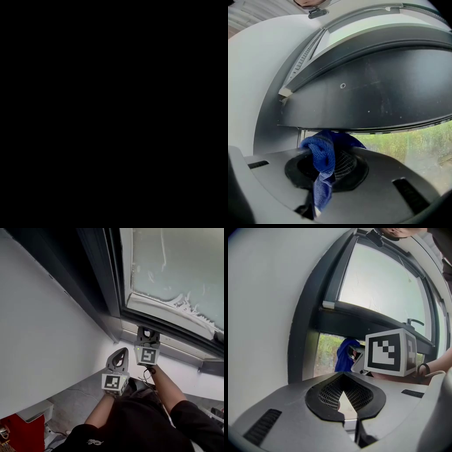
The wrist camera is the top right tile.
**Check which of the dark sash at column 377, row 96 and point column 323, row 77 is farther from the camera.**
point column 323, row 77

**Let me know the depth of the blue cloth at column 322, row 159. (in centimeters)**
~6.9 cm

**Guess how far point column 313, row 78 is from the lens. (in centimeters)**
~8.1 cm

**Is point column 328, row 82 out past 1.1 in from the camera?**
yes

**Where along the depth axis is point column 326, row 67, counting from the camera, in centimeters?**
~6.9 cm

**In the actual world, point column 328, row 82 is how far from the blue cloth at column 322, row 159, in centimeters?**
~9.1 cm

